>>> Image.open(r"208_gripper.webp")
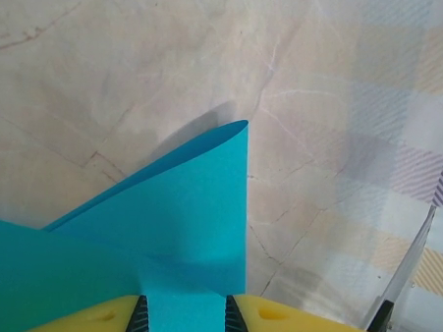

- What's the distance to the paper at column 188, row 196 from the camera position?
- approximately 90 mm
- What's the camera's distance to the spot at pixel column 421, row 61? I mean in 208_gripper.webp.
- approximately 257 mm
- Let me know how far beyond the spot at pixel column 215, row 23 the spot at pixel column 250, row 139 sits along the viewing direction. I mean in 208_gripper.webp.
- approximately 27 mm
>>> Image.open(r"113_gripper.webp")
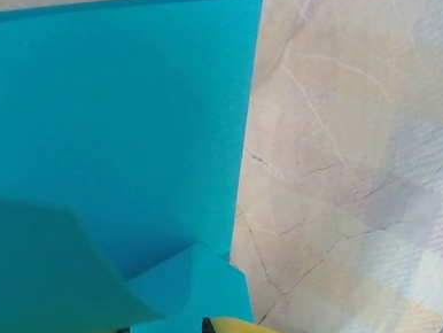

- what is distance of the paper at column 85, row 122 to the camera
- approximately 67 mm
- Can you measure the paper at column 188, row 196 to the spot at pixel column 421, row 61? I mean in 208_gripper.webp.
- approximately 226 mm
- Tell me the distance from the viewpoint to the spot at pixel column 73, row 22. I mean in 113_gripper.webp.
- approximately 59 mm
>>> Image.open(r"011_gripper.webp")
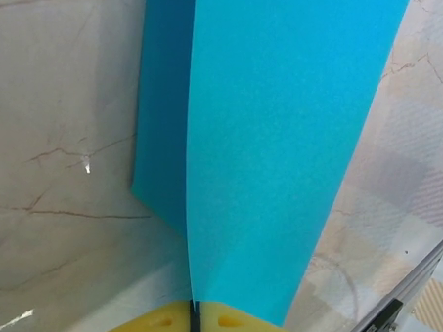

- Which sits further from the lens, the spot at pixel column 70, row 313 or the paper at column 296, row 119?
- the paper at column 296, row 119
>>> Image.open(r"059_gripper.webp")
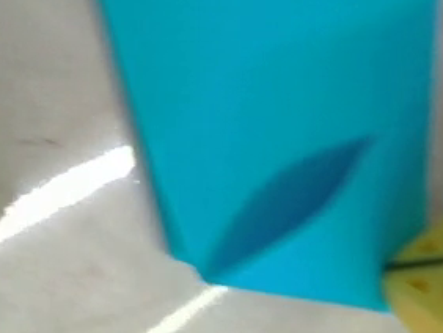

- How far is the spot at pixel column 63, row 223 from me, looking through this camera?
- approximately 115 mm
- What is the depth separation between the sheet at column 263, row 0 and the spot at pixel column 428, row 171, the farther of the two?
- approximately 69 mm
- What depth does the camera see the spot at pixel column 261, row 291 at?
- approximately 158 mm
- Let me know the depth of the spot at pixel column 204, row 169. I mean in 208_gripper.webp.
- approximately 92 mm
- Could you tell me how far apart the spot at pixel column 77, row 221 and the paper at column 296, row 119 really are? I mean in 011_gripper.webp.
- approximately 67 mm
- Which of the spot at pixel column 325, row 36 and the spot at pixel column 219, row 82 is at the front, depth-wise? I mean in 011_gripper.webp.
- the spot at pixel column 219, row 82
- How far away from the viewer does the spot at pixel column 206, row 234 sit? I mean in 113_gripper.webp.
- approximately 103 mm
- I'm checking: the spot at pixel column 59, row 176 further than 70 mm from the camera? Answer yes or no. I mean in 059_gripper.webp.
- yes
